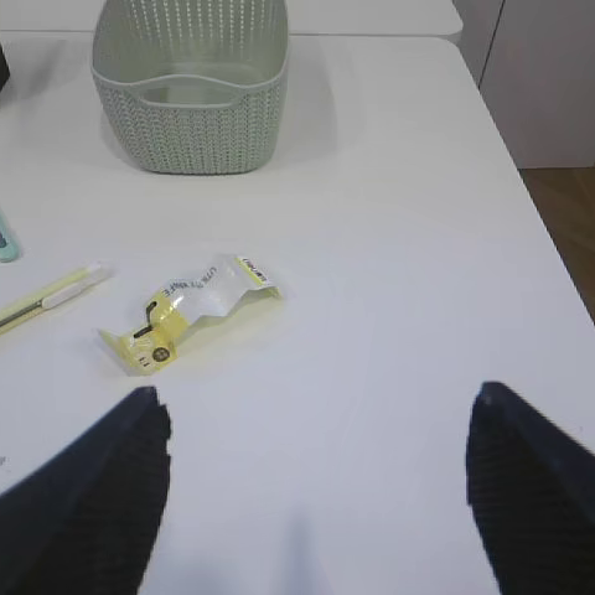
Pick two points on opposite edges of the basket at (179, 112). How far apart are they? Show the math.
True size: about 14.0 cm
Opposite edges: (97, 87), (285, 87)
Apparent size = 285 - 97 = 188 px
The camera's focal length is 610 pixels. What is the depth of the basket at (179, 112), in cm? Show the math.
Distance = focal length * true size / apparent size = 610 * 14.0 / 188 = 45.4 cm
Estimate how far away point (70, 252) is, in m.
0.457
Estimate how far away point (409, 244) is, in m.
0.484
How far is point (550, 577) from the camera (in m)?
0.084
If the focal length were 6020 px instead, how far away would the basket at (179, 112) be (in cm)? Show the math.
Distance = focal length * true size / apparent size = 6020 * 14.0 / 188 = 448.3 cm
